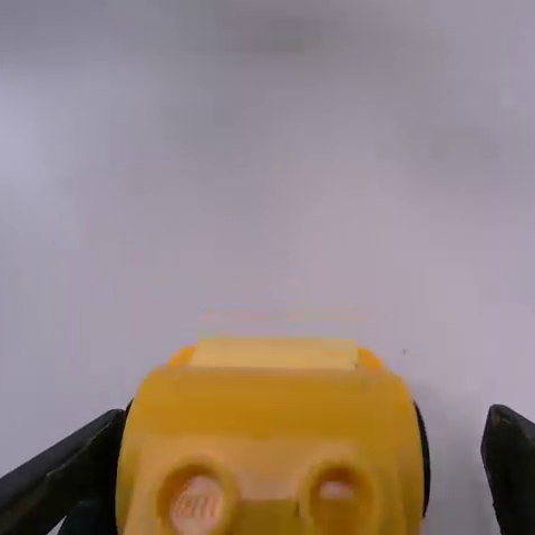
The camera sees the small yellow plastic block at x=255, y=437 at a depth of 6 cm.
